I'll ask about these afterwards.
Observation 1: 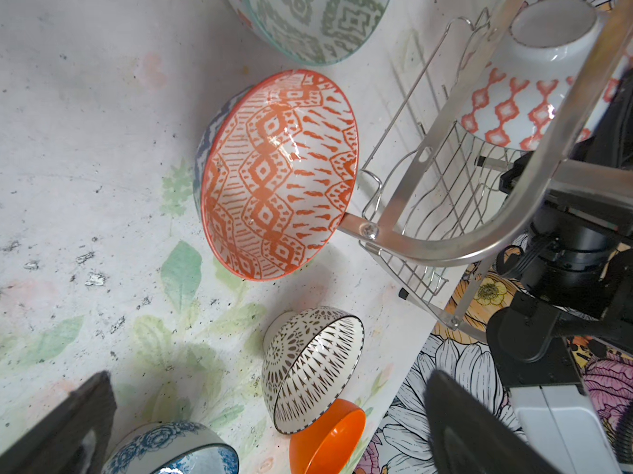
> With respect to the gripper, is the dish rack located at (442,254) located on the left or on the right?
right
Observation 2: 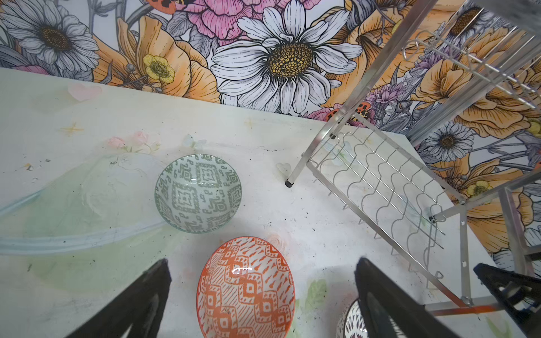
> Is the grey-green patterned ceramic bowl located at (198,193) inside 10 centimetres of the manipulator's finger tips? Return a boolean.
false
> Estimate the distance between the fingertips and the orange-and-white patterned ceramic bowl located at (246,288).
20.4 centimetres
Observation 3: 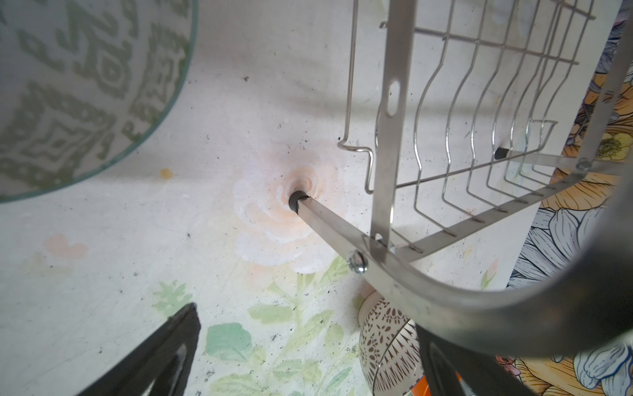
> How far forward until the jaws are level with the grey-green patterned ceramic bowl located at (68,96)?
3.8 centimetres
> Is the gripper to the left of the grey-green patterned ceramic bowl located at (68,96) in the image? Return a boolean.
false
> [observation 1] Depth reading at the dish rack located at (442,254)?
17.7 centimetres
